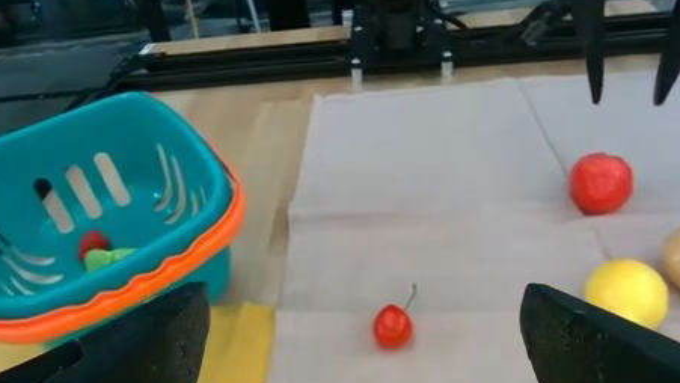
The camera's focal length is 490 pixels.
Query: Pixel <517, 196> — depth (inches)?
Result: About 15.7 in.
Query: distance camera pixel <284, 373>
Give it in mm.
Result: About 288 mm.
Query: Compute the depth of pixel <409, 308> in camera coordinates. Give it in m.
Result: About 0.320 m.
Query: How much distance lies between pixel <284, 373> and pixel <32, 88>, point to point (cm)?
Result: About 303.6 cm.
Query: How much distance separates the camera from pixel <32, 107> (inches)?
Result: About 98.0 in.
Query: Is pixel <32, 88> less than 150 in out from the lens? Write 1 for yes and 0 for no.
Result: 1
